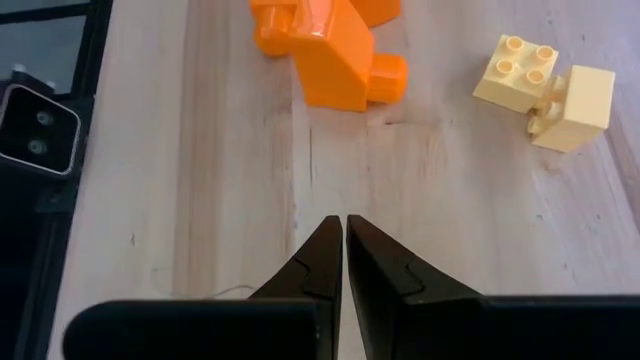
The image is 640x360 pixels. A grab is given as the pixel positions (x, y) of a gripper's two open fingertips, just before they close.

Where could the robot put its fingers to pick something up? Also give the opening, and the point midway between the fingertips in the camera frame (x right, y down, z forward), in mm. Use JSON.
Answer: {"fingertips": [[498, 125], [568, 63]], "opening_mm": 58, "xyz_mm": [123, -48, 183]}

